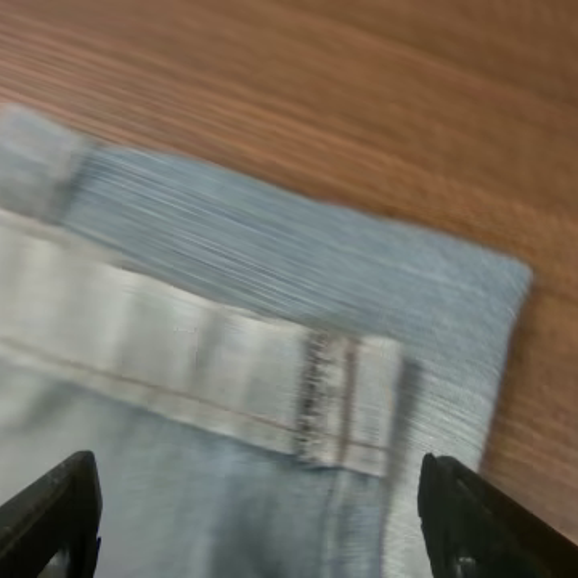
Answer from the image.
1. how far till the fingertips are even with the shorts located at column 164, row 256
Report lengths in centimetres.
9.2
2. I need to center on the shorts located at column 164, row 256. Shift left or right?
left
